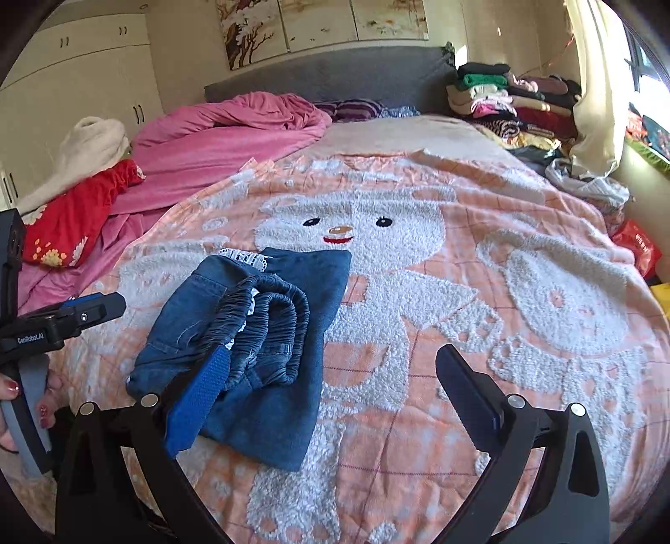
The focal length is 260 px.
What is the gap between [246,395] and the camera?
17.3 cm

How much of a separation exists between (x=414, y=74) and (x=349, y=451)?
2.165m

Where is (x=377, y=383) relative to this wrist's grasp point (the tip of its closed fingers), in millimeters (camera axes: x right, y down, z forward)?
(34, 48, 58)

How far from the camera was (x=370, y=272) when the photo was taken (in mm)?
296

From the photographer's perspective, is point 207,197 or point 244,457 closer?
point 244,457

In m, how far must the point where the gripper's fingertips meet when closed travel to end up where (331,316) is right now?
0.092

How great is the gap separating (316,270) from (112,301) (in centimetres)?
19.8

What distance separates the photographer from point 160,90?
1803mm

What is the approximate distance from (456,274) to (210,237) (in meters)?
0.395

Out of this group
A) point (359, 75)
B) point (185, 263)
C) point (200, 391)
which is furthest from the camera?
point (359, 75)

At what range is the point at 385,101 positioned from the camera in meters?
1.588

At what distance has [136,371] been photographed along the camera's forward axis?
163mm

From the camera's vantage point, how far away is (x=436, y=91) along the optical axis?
1.468m

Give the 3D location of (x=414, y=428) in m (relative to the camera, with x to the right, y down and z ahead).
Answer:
(0.060, 0.112, 0.157)

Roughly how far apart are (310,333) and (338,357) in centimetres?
3.3

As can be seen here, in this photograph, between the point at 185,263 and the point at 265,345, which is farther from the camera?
the point at 185,263

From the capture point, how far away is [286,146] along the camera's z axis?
34.55 inches

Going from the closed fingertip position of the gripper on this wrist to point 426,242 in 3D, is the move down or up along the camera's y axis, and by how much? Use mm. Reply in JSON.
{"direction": "up", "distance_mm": 80}

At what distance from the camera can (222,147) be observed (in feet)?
2.235

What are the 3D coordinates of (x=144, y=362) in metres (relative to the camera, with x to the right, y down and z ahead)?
(-0.167, 0.077, 0.173)

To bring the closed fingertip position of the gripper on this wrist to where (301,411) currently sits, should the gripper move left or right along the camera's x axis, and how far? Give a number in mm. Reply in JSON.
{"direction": "left", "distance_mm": 23}

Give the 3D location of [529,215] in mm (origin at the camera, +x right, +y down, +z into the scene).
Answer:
(324, -98, 323)

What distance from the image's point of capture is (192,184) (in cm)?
63.5

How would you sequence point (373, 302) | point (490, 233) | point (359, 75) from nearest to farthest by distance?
point (373, 302), point (490, 233), point (359, 75)

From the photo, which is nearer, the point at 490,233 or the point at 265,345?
the point at 265,345

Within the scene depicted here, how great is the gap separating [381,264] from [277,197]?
32.2 centimetres

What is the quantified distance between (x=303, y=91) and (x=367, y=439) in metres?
2.196
